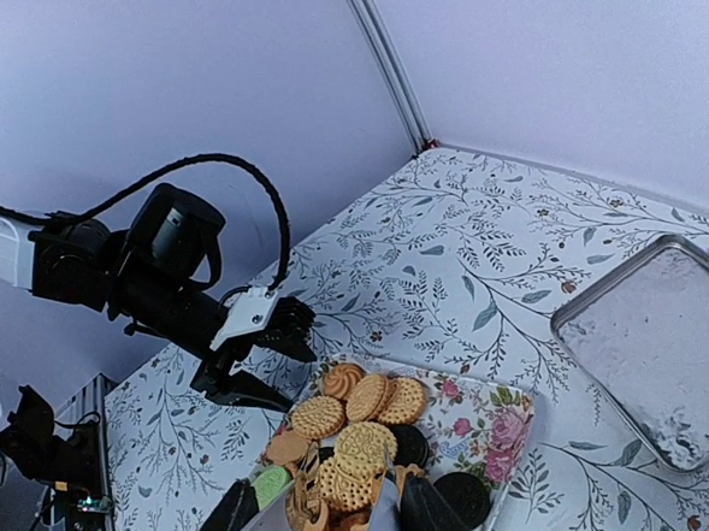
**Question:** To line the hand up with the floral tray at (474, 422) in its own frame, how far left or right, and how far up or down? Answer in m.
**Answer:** Move 0.117 m right and 0.136 m down.

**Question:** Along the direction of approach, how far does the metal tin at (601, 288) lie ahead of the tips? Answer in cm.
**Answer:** 22.8 cm in the pointing direction.

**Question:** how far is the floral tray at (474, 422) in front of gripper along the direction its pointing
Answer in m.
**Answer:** Looks like 0.161 m.

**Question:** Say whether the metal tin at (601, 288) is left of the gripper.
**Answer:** No.

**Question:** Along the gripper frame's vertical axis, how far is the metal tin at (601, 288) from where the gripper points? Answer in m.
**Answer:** Move 0.051 m down.

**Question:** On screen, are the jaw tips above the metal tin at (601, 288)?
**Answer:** No.

